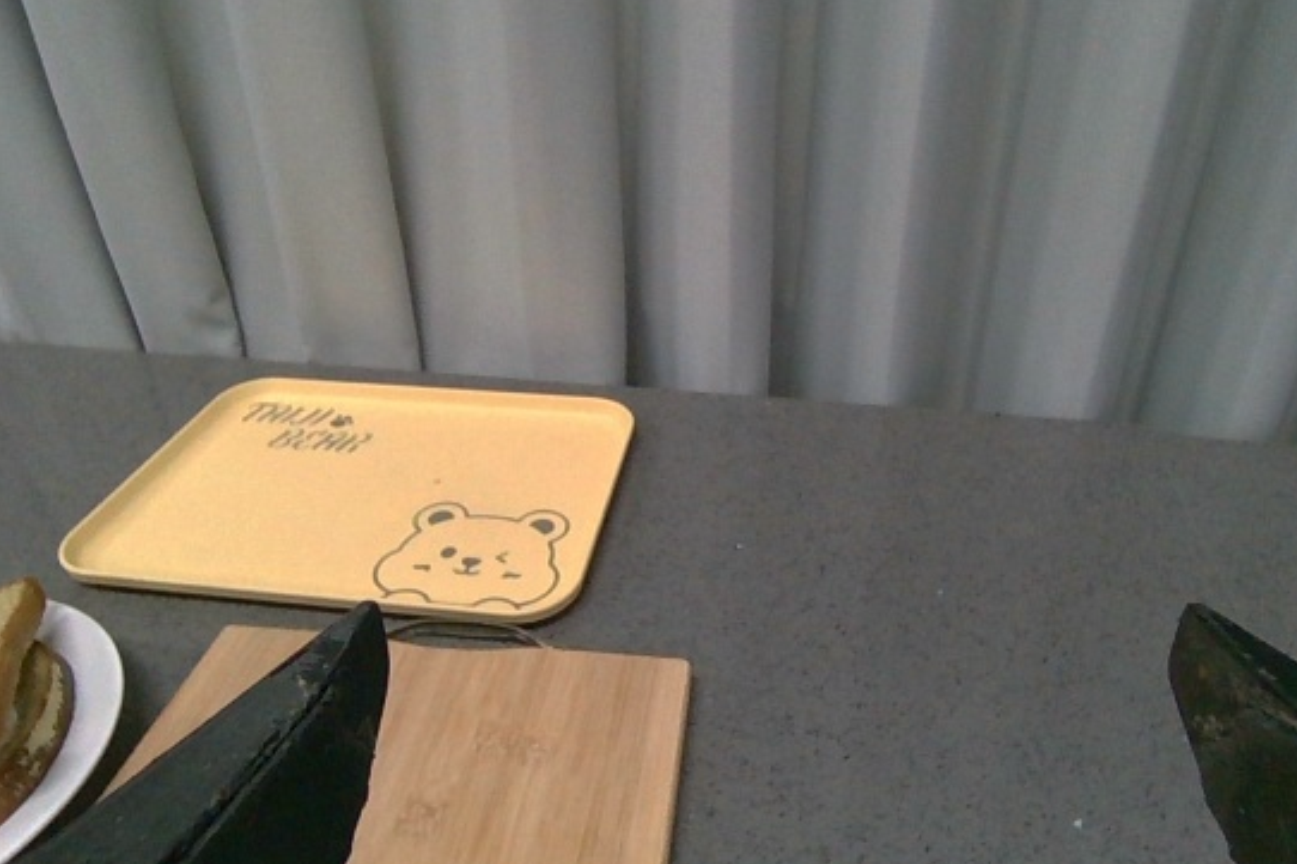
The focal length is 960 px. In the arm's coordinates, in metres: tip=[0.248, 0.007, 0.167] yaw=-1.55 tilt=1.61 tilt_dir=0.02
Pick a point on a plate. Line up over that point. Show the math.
Plate: at (92, 721)
Spot straight below the gripper: below the image
Gap right in the image ≈ -0.278 m
Gap up in the image ≈ 0.229 m
Image right, in the arm's axes = (cos(yaw), sin(yaw)) = (cos(-1.55), sin(-1.55)) = (0.021, -1.000)
Image up, in the arm's axes = (-sin(yaw), cos(yaw)) = (1.000, 0.021)
Move = gap right × image right + gap up × image up = -0.278 × (0.021, -1.000) + 0.229 × (1.000, 0.021) = (0.223, 0.283) m
New position = tip + move = (0.248, 0.007) + (0.223, 0.283) = (0.471, 0.290) m
Distance to move = √(0.223² + 0.283²) = 0.360 m
Lined up before the move (within 0.02 m)? 0.360 ≥ 0.02, so no
